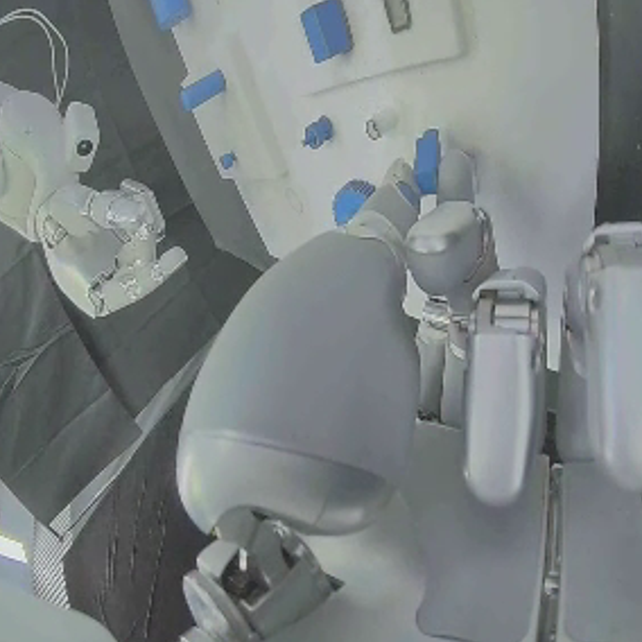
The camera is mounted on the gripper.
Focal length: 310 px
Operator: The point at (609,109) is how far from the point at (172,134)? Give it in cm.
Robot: ~64.1 centimetres
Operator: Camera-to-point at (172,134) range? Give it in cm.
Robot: ~51.8 centimetres
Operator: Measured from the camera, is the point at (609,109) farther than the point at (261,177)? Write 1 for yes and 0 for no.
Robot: 0
